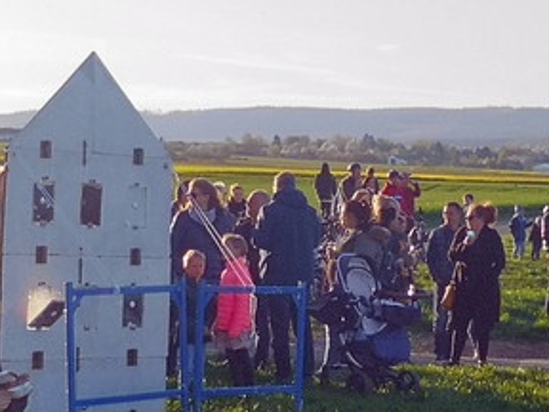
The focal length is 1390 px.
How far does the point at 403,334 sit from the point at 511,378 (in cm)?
175

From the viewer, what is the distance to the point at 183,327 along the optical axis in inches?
439

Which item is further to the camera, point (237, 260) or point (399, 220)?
point (399, 220)

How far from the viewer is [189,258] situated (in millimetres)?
12243

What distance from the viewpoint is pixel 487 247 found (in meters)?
16.4

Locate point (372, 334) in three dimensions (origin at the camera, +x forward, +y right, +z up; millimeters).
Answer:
(14424, 1023, -1342)

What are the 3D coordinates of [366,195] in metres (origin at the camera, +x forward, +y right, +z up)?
(17.39, 1.15, 0.13)

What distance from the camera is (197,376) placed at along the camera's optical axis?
436 inches

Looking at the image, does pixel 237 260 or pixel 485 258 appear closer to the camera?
pixel 237 260

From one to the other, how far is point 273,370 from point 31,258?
530cm

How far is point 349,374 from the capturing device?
14590mm

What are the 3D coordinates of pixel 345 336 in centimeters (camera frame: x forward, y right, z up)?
(1460, 75, -138)

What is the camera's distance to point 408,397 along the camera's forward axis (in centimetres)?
1403

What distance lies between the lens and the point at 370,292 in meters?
14.7

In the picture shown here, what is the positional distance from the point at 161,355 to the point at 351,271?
149 inches

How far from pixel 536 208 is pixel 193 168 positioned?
29782 mm

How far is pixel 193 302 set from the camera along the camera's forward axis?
43.3ft

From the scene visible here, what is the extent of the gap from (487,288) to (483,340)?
0.75m

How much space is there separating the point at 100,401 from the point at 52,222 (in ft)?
4.66

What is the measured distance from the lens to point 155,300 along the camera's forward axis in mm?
11407
